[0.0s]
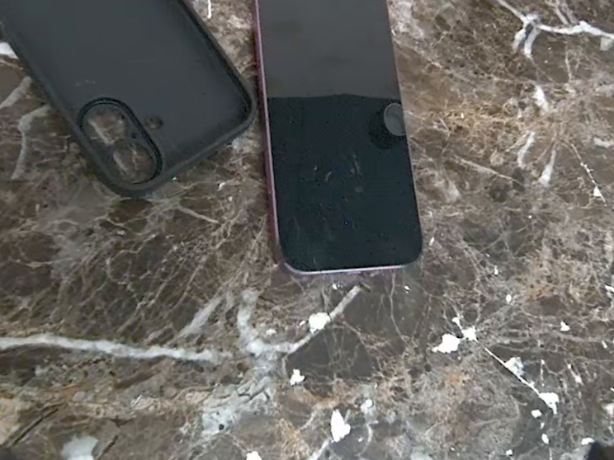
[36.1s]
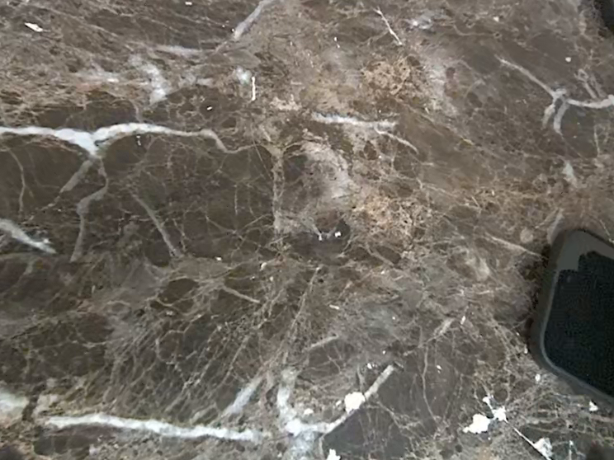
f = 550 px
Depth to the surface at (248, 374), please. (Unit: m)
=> roughly 0.241 meters
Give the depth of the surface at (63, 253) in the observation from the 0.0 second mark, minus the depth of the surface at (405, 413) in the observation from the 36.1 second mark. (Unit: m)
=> -0.045 meters
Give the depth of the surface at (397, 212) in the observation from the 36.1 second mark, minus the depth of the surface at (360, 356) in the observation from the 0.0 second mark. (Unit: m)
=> 0.037 meters
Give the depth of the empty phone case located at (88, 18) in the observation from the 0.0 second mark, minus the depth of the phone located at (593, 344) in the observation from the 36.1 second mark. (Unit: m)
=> -0.060 meters
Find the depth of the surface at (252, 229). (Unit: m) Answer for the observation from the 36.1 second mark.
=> roughly 0.255 meters
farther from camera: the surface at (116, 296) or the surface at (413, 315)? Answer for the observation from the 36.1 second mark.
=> the surface at (413, 315)
